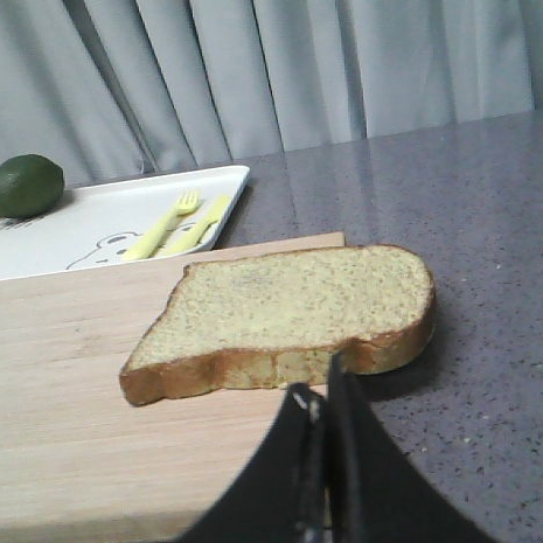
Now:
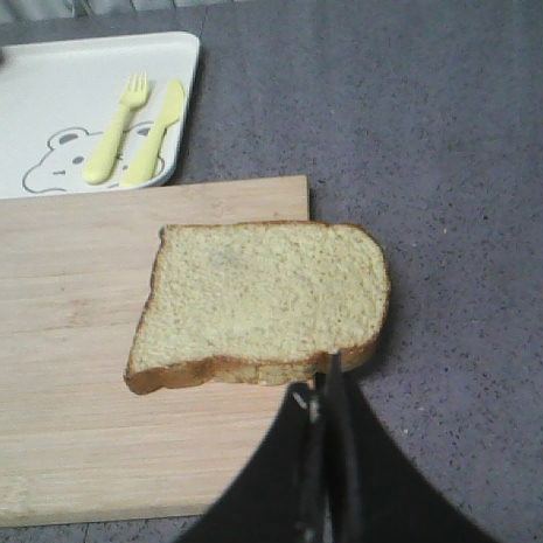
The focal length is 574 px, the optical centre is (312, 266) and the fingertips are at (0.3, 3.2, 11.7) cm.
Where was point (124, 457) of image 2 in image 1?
[104, 465]
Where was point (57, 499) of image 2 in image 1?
[13, 510]
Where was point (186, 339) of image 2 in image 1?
[195, 339]
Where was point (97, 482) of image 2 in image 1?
[66, 491]
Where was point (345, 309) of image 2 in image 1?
[380, 303]
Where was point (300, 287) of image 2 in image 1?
[329, 291]
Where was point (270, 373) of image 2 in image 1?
[289, 365]
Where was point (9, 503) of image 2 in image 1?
out of view
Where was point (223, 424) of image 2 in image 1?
[229, 427]
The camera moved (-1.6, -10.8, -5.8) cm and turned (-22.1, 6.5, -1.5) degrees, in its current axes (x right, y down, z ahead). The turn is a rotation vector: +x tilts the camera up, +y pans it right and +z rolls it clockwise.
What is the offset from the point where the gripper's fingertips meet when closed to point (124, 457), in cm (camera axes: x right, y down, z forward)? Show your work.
Same point in image 1: (104, 465)
Lens distortion: small
With the camera's turn undone = (104, 465) rotated by (22.1, -6.5, 1.5) degrees = (38, 233)
Shift in y = 233 − 457 = -224 px
Pixels from centre = 233 − 266 = -33 px
Depth = (focal length × move down − pixels from centre × move ahead) ÷ shift = (574 × (-10.8) − (-33) × (-5.8)) ÷ (-224) = (-6199.2 − 191.4) ÷ (-224) = -6390.6 ÷ (-224) = 28.5 cm
Right of the camera = (x − centre x) × depth ÷ focal length = (124 − 312) × 28.5 ÷ 574 = -9.3 cm
Down from the camera = (y − centre y) × depth ÷ focal length = (457 − 266) × 28.5 ÷ 574 = 9.5 cm
Offset = (right, down, depth) − fingertips = (-9.3, 9.5, 28.5) − (0.3, 3.2, 11.7) = (-9.6, 6.3, 16.8) cm
Between the fingers? no
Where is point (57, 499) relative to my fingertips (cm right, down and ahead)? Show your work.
Same point in image 1: (13, 510)
Lens distortion: small
With the camera's turn undone = (13, 510) rotated by (22.1, -6.5, 1.5) degrees = (-50, 274)
Shift in y = 274 − 499 = -225 px
Pixels from centre = 274 − 266 = 8 px
Depth = (focal length × move down − pixels from centre × move ahead) ÷ shift = (574 × (-10.8) − 8 × (-5.8)) ÷ (-225) = (-6199.2 − (-46.4)) ÷ (-225) = -6152.8 ÷ (-225) = 27.3 cm
Right of the camera ≈ -12.0 cm
Down from the camera ≈ 10.9 cm
Offset = (right, down, depth) − fingertips = (-12.0, 10.9, 27.3) − (0.3, 3.2, 11.7) = (-12.3, 7.7, 15.6) cm
Between the fingers? no
